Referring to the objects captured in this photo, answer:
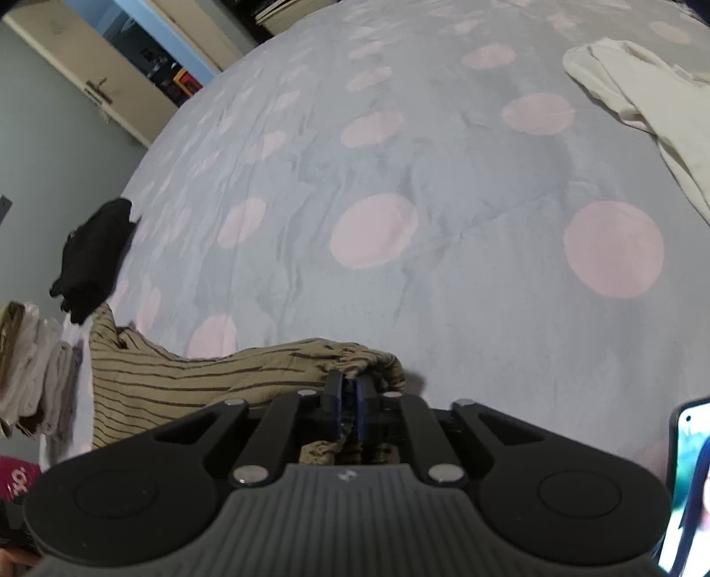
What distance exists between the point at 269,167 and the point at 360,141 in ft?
0.44

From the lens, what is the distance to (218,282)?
1.088 ft

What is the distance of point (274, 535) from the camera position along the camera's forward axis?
0.04 metres

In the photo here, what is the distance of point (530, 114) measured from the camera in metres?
0.23

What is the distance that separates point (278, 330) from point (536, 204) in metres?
0.21

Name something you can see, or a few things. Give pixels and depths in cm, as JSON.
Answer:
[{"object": "striped olive garment", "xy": [199, 377], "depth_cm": 19.6}, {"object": "bedsheet", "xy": [443, 199], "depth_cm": 23.8}]

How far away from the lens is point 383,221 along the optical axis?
0.26m

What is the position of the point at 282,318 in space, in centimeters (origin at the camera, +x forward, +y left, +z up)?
(26.4, 5.4, -1.6)

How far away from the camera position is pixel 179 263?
0.40m

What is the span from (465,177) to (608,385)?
0.18 m

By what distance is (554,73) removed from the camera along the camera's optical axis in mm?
242

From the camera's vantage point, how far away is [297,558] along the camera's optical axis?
0.04 m

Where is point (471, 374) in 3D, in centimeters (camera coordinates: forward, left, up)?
(17.2, -6.8, -4.2)

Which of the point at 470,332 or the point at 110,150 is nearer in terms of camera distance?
the point at 470,332

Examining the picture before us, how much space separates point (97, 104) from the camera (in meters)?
1.32

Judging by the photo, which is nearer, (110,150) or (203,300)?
(203,300)

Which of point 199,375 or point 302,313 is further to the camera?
point 302,313

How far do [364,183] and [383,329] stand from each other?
14.6cm
